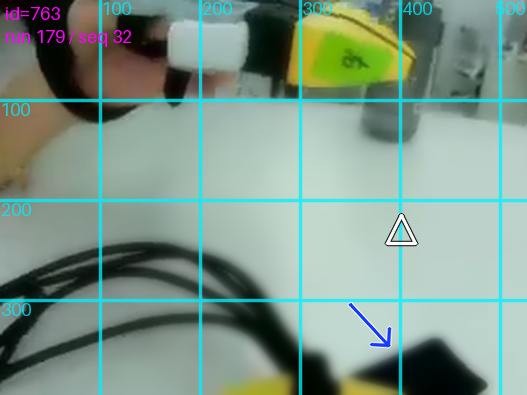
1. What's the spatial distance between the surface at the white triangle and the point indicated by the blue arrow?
Roughly 12cm.
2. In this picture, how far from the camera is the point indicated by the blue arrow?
Roughly 19cm.
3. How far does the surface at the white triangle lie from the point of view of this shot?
Roughly 29cm.
